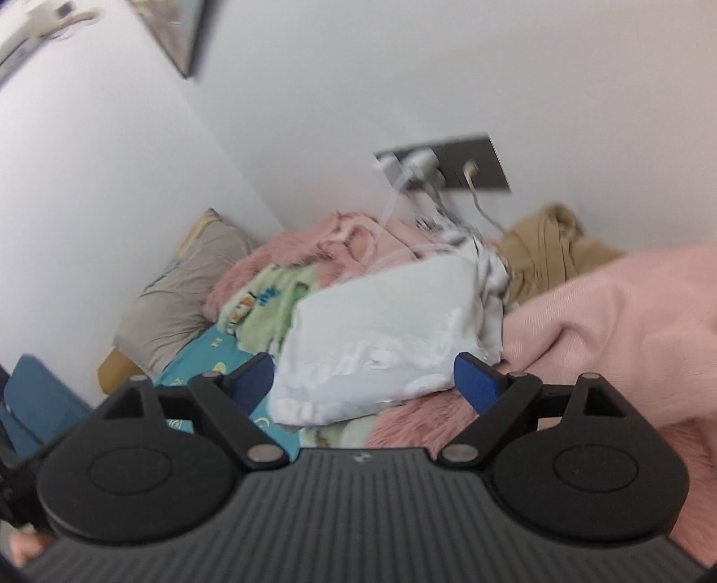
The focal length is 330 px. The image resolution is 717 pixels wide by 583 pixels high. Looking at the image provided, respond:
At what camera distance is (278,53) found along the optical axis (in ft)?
1.77

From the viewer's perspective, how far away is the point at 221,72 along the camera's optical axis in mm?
760

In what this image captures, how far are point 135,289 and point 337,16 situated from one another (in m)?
1.29

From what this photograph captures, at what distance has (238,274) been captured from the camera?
0.91 metres

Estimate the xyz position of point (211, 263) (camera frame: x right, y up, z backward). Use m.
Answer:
(-0.578, 0.056, -1.171)

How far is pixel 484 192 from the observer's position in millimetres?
457

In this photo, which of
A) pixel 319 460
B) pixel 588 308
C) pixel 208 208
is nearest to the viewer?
pixel 319 460

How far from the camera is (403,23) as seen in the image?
0.33m

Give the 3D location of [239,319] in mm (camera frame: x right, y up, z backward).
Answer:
(-327, -108, -828)

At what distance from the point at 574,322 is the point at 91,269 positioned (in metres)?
1.55

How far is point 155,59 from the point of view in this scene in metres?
1.02

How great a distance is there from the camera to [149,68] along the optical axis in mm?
1023

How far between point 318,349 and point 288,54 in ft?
1.77

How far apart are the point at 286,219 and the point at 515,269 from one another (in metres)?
1.16

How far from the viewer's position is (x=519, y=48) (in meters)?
0.26

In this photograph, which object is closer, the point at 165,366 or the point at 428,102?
the point at 428,102

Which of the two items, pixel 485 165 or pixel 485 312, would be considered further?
pixel 485 165

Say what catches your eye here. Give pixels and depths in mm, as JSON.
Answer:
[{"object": "pink knit garment", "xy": [628, 323], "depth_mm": 141}, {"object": "tan garment", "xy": [551, 251], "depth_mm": 294}]
